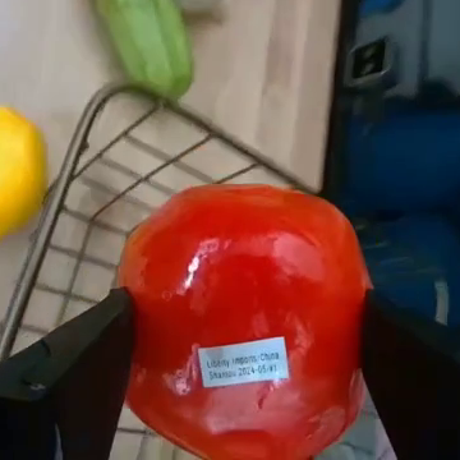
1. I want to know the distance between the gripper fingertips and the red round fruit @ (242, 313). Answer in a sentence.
The straight-line distance between the gripper tips and the red round fruit @ (242, 313) is 0.011 metres.
